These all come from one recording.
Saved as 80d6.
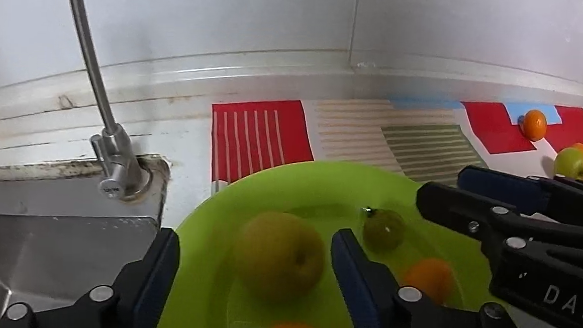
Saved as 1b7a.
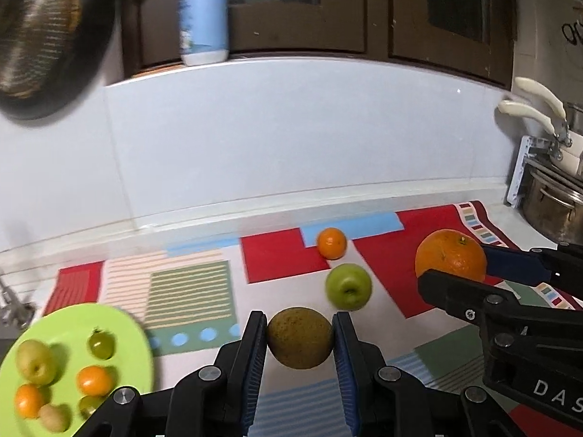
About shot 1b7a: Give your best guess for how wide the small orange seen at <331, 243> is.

0.039 m

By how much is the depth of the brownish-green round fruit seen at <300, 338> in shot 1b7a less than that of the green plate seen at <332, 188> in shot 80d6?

0.113 m

